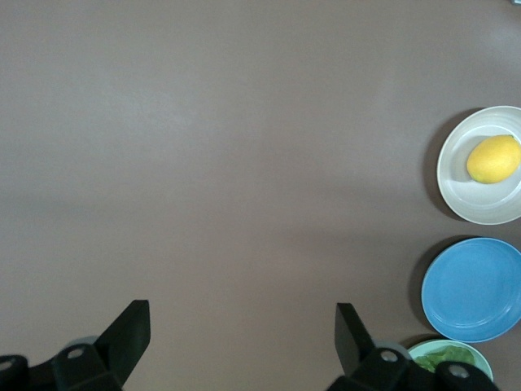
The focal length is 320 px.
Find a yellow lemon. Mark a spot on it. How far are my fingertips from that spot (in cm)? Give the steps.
Where the fingertips would meet: at (243, 318), depth ≈ 16.4 cm
Yellow lemon: at (493, 159), depth ≈ 47.4 cm
Forward = object depth - fingertip depth = 47.4 - 16.4 = 31.0 cm
Right of the fingertips ≈ 36.0 cm
Down from the fingertips ≈ -12.2 cm
Total distance = sqrt(forward^2 + right^2 + down^2) = sqrt(31.0^2 + 36.0^2 + (-12.2)^2) = 49.0 cm
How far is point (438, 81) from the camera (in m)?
0.522
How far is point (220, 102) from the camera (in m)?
0.522
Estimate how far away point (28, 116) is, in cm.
51.9
